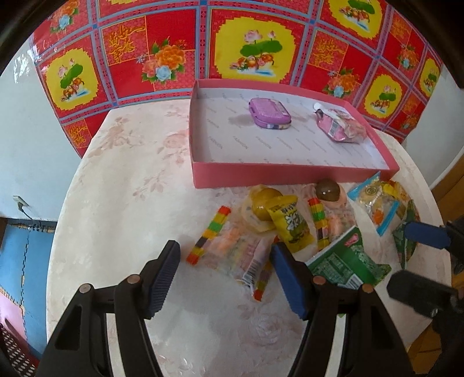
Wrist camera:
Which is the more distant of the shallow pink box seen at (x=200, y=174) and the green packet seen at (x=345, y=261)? the shallow pink box
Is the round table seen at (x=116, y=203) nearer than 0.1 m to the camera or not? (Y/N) N
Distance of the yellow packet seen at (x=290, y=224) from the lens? approximately 0.118 m
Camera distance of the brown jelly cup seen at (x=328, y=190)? approximately 0.147 m
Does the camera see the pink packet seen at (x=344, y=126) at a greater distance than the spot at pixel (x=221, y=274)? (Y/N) Y
